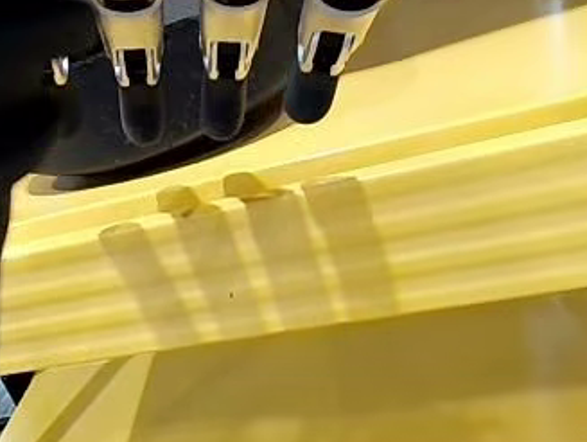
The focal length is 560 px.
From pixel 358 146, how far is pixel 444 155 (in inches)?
0.86

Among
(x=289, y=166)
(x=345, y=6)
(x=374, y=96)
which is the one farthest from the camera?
(x=374, y=96)

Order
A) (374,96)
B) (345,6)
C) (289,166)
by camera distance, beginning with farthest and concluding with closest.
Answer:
(374,96)
(289,166)
(345,6)

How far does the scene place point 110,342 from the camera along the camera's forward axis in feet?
0.564

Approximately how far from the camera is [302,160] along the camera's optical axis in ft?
0.521

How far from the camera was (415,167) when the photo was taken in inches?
5.78

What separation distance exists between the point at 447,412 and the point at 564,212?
0.270 meters

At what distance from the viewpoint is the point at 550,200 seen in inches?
5.80

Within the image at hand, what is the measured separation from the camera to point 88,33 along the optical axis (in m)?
0.060

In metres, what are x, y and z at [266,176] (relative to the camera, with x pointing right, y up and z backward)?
(-0.008, 0.012, -0.159)

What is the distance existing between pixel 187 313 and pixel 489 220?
85 millimetres

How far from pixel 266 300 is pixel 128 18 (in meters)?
0.084

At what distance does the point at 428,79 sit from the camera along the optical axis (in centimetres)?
21.7

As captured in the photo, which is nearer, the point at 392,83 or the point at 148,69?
the point at 148,69

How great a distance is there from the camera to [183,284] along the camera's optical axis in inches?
6.39

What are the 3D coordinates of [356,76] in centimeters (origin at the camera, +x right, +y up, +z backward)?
(2.7, 6.4, -26.0)

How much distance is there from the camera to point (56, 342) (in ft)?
0.569

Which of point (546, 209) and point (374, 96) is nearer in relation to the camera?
point (546, 209)

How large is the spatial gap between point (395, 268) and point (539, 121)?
0.049 meters

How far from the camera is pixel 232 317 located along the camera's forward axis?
0.542 feet

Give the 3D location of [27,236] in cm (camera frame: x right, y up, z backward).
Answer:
(-8.3, -0.5, -16.8)
